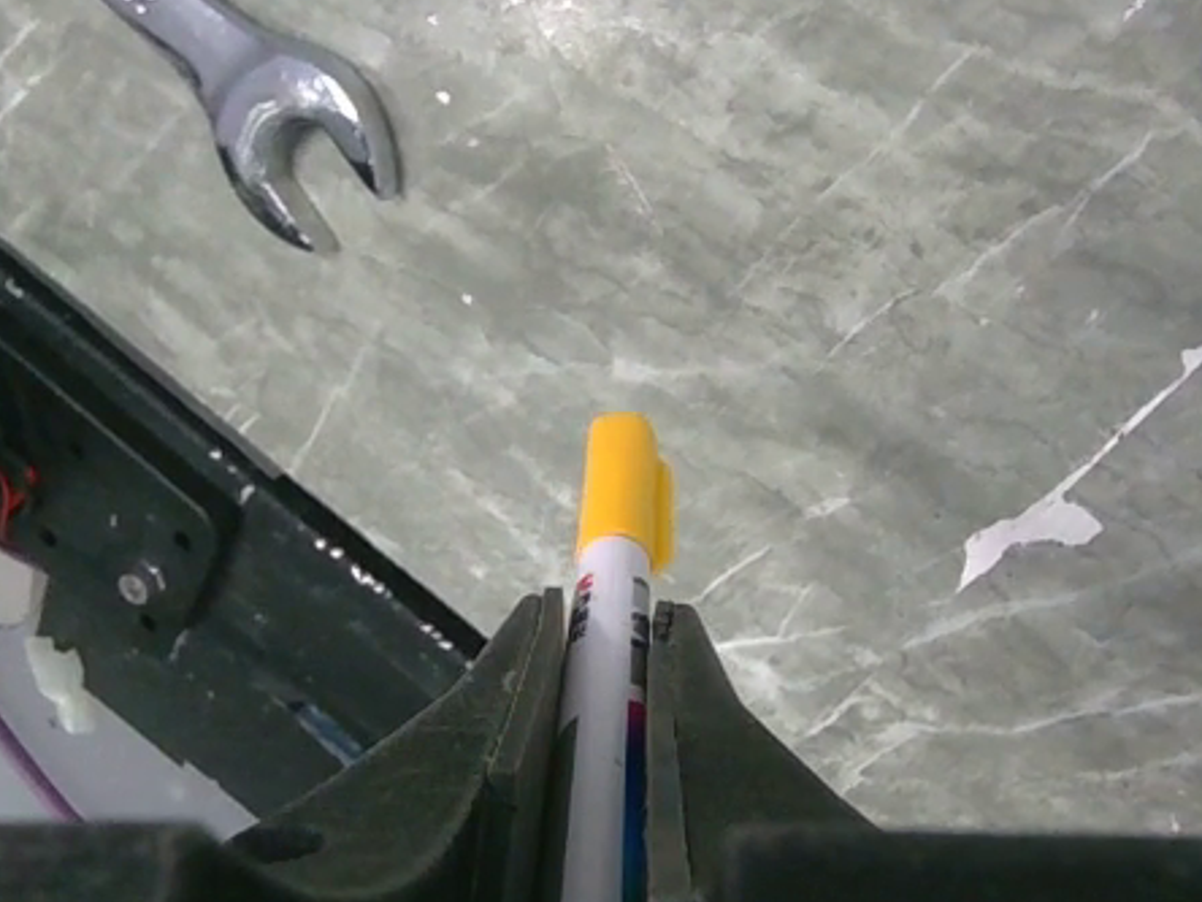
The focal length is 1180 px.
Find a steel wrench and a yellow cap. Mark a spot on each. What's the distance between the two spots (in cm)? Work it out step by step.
Steel wrench: pixel (274, 85), depth ≈ 25.5 cm
Yellow cap: pixel (624, 483), depth ≈ 17.3 cm
Gap across the image ≈ 11.6 cm
Depth gap = 25.5 - 17.3 = 8.2 cm
Total distance = √(gap across the image² + depth gap²) = √(11.6² + 8.2²) = 14.2 cm
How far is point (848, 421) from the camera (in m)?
0.243
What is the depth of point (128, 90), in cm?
28.1
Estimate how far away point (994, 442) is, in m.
0.232
